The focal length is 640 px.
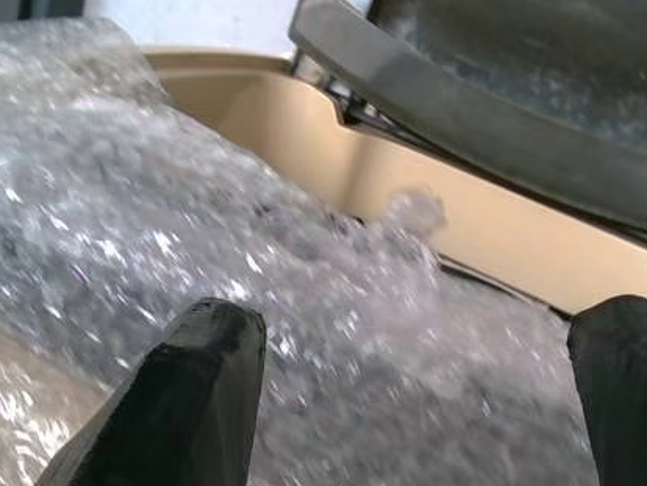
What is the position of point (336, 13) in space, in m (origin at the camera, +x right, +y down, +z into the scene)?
(0.012, -0.190, 0.538)

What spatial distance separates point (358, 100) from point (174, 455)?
50.5 cm

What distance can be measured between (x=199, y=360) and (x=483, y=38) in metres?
0.49

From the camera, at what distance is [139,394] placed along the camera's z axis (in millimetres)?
69

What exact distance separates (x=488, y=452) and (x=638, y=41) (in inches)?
17.11

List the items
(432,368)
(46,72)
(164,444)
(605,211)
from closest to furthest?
(164,444)
(432,368)
(46,72)
(605,211)

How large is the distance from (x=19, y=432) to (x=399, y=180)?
16.54 inches

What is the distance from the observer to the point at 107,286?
16.3cm

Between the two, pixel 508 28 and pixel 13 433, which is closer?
pixel 13 433

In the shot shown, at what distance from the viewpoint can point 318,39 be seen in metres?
0.55

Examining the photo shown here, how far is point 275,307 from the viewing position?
155 mm

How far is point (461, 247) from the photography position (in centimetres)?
53.2

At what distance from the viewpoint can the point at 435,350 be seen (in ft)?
0.49

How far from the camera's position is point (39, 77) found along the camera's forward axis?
0.23 metres

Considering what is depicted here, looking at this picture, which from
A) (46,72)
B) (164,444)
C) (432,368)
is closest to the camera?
(164,444)

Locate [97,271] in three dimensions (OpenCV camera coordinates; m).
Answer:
(-0.057, 0.007, 0.165)

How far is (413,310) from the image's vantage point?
156 millimetres

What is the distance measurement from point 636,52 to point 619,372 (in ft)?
1.52

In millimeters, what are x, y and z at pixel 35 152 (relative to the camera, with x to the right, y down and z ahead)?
(-83, -26, 191)

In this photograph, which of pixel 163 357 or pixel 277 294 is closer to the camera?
pixel 163 357

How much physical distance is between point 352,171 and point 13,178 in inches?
15.00

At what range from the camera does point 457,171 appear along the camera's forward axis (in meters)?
0.52

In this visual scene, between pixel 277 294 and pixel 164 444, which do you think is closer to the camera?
pixel 164 444
